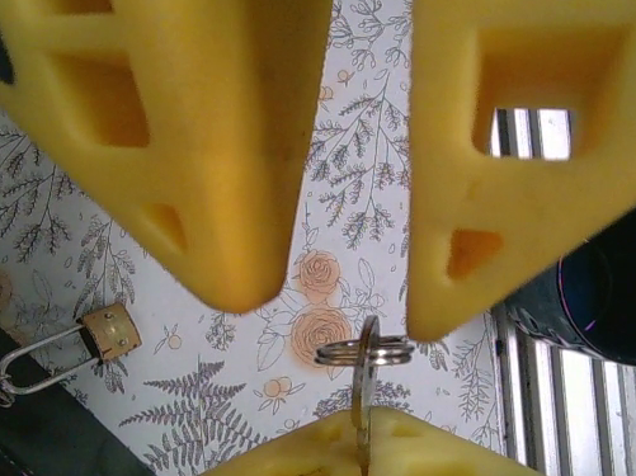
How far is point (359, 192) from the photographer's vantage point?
327mm

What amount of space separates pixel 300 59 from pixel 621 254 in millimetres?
303

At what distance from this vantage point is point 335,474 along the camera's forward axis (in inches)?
2.69

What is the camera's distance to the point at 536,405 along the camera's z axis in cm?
31.6

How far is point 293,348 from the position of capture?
31.4 centimetres

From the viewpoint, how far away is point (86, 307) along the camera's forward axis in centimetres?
31.4

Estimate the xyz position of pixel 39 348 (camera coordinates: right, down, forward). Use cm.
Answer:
(-16.8, 6.7, 31.0)

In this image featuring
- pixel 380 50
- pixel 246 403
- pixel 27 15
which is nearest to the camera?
pixel 27 15

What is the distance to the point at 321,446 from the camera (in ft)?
0.248

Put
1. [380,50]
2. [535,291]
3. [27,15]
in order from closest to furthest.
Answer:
[27,15]
[535,291]
[380,50]

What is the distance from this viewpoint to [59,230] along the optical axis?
31.8cm

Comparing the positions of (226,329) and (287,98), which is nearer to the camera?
(287,98)

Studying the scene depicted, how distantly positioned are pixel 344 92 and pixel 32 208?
0.692ft

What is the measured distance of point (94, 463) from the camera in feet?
0.862

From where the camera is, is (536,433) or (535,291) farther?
(536,433)

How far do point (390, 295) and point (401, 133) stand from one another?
0.356ft

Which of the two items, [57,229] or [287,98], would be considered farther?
[57,229]

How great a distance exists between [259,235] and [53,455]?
238 millimetres

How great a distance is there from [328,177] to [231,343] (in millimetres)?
123

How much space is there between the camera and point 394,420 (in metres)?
0.083

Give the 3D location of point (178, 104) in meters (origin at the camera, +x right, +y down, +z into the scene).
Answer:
(-0.014, -0.013, 0.051)

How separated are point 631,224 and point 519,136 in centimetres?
9.8

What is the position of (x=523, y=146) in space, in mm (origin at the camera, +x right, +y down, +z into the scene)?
(143, -64, 335)
